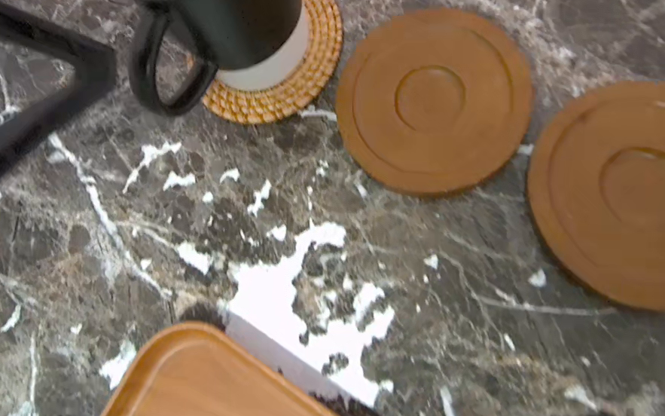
**Question:** Find a tan rattan coaster. Give the pixel, then the depth in inches.
**Answer:** column 306, row 74, 12.2 inches

**Question:** How far from the camera would you say the surface at column 467, row 299 is (inches)?
**Answer:** 10.4 inches.

**Question:** What's the distance from my viewpoint to the surface at column 631, row 312 (inches)?
**Answer:** 9.8 inches.

